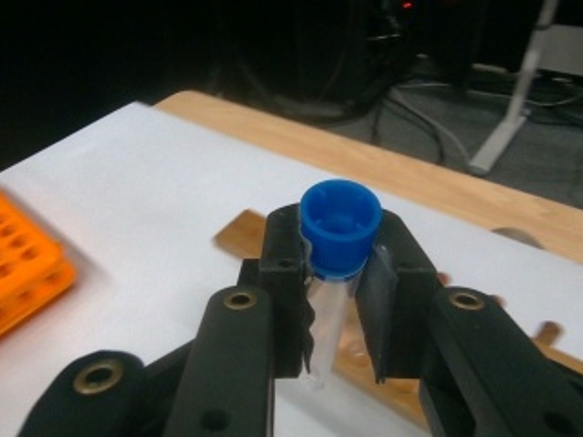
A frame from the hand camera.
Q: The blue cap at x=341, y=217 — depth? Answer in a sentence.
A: The blue cap at x=341, y=217 sits about 8 cm away.
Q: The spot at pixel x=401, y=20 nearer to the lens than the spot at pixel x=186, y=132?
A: No.
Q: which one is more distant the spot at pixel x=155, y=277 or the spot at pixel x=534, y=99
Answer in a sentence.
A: I'd go with the spot at pixel x=534, y=99.
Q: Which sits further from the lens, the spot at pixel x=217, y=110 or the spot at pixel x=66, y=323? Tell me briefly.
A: The spot at pixel x=217, y=110.
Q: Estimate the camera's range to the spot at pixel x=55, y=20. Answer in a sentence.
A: The depth is 102 cm.
